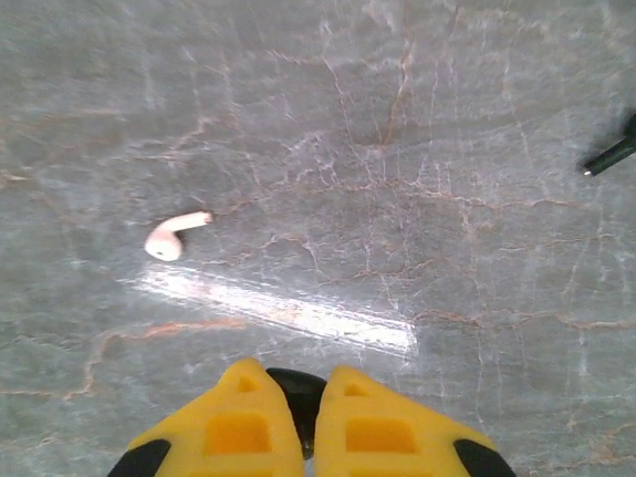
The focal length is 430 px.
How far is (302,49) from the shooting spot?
0.558 feet

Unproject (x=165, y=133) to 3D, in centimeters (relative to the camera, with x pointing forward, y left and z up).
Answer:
(18.8, 6.7, 4.6)

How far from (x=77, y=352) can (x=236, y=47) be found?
18.0 centimetres

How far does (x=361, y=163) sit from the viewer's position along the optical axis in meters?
0.182

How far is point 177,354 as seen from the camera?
0.736 feet

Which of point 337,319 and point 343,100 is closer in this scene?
point 343,100

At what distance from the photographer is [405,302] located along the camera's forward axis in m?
0.199

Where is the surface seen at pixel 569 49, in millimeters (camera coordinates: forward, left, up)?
(159, -93, 70)

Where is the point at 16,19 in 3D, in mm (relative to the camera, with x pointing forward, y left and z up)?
(180, 130, 94)

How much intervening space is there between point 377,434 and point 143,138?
0.166 meters

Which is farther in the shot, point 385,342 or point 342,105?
point 385,342

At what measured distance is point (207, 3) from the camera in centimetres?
16.9

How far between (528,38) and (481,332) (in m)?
0.124

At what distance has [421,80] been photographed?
0.553ft

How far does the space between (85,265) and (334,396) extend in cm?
18.2

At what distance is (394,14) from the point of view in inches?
6.39

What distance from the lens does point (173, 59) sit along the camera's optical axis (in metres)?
0.177

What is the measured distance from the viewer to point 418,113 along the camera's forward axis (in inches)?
6.79

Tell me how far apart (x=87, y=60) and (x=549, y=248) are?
213 millimetres

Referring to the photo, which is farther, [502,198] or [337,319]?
[337,319]

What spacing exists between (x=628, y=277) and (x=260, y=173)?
16.2 centimetres
